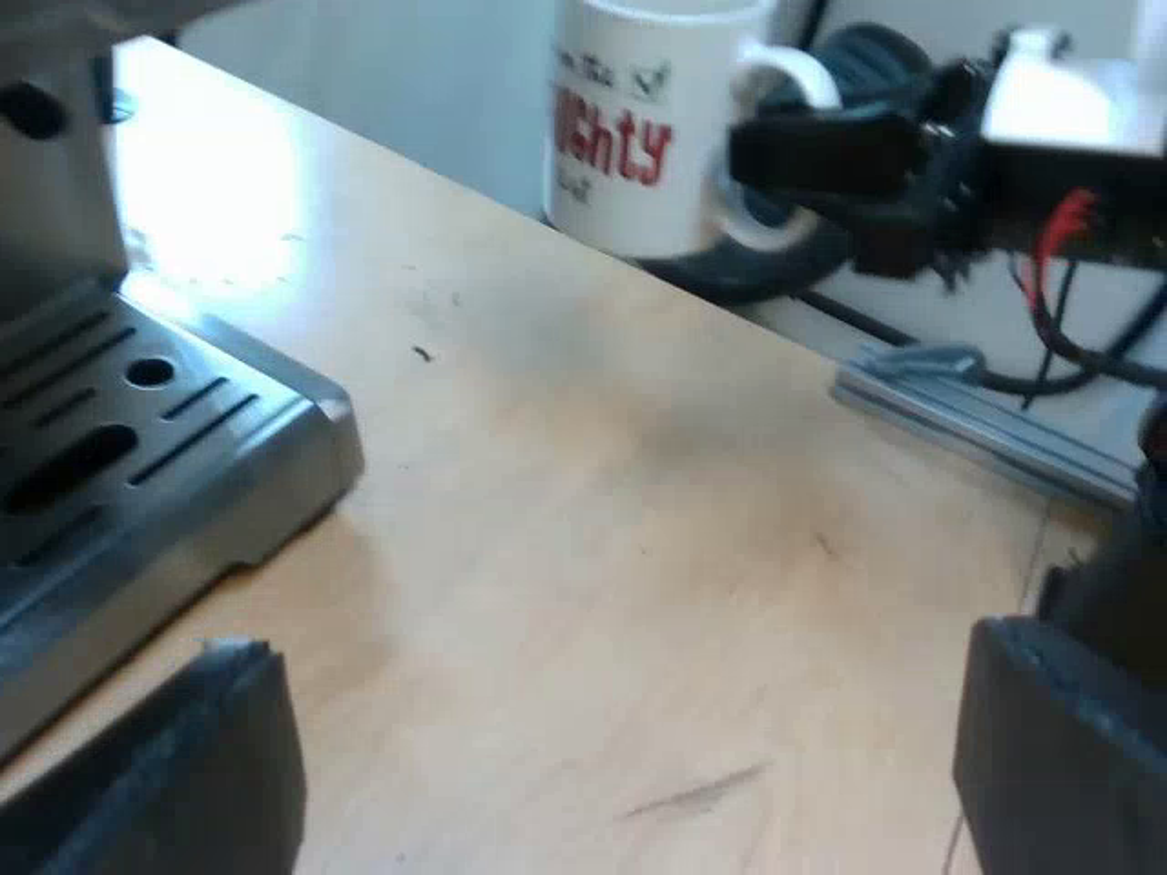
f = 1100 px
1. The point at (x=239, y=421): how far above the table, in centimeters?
It's 6 cm up.
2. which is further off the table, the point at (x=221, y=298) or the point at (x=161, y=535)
The point at (x=161, y=535) is higher.
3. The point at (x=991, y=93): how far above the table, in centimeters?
It's 24 cm up.
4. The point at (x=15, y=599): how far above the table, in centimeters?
It's 6 cm up.
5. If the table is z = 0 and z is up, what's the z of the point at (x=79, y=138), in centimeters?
Its height is 13 cm.
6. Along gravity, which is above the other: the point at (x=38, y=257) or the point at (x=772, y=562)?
The point at (x=38, y=257) is higher.
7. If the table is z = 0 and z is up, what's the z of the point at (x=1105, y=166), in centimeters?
Its height is 24 cm.
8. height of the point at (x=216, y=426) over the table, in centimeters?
Its height is 6 cm.
